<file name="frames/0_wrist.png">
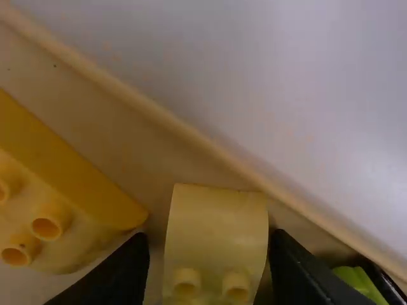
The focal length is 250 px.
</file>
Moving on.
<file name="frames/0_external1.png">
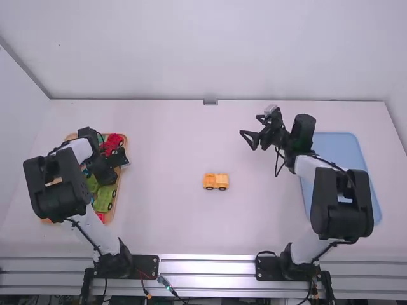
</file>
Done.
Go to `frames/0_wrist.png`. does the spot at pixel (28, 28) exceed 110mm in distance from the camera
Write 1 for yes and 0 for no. 0
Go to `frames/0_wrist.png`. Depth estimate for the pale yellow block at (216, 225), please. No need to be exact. Around 74mm.
